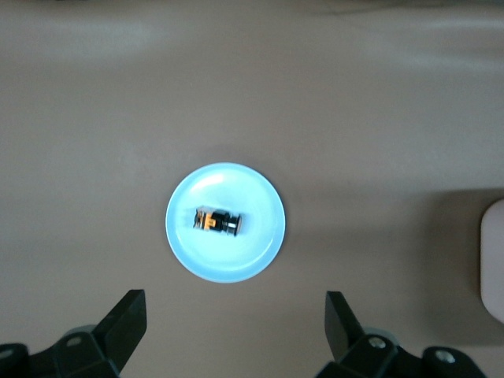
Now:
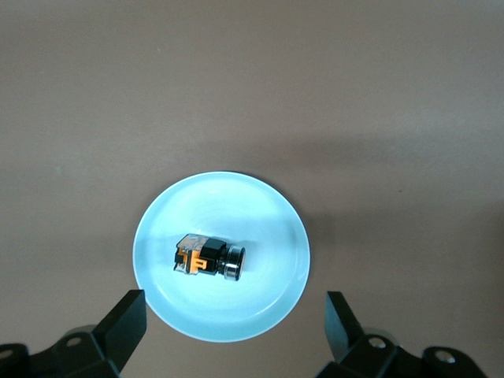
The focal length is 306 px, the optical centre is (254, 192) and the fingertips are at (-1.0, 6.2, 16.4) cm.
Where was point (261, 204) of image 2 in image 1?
[254, 187]
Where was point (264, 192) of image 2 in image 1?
[257, 179]
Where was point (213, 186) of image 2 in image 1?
[222, 173]
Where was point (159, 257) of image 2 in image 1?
[183, 221]
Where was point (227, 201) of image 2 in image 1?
[231, 184]
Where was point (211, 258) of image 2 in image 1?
[218, 219]
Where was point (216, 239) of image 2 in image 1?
[222, 210]
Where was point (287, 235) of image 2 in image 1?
[271, 210]
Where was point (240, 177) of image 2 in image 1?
[241, 168]
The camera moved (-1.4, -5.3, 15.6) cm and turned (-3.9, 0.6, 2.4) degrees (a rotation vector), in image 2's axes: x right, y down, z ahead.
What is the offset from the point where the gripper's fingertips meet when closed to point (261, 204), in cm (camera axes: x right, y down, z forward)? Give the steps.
Same point in image 1: (254, 187)
Lens distortion: small
Corrected for the turn = (254, 187) rotated by (3.9, -0.6, -2.4) degrees = (250, 166)
Parallax in y = 166 - 204 = -38 px
Pixels from centre = 166 - 192 = -26 px
Depth = (focal length * move down - pixels from centre * move ahead) / parallax = (306 * (-5.3) - (-26) * 15.6) / (-38) = (-1621.8 - (-405.6)) / (-38) = -1216.2 / (-38) = 32.0 cm
Right of the camera = (x - centre x) * depth / focal length = (261 - 254) * 32.0 / 306 = 0.7 cm
Down from the camera = (y - centre y) * depth / focal length = (204 - 192) * 32.0 / 306 = 1.3 cm
Offset = (right, down, depth) - fingertips = (0.7, 1.3, 32.0) - (-1.0, 6.2, 16.4) = (1.7, -4.9, 15.6) cm
Between the fingers? no
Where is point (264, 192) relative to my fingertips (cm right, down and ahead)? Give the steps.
Same point in image 1: (257, 179)
Lens distortion: small
Corrected for the turn = (257, 179) rotated by (3.9, -0.6, -2.4) degrees = (253, 158)
Parallax in y = 158 - 192 = -34 px
Pixels from centre = 158 - 192 = -34 px
Depth = (focal length * move down - pixels from centre * move ahead) / parallax = (306 * (-5.3) - (-34) * 15.6) / (-34) = (-1621.8 - (-530.4)) / (-34) = -1091.4 / (-34) = 32.1 cm
Right of the camera = (x - centre x) * depth / focal length = (264 - 254) * 32.1 / 306 = 1.0 cm
Down from the camera = (y - centre y) * depth / focal length = (192 - 192) * 32.1 / 306 = 0.0 cm
Offset = (right, down, depth) - fingertips = (1.0, 0.0, 32.1) - (-1.0, 6.2, 16.4) = (2.0, -6.2, 15.7) cm
Between the fingers? no
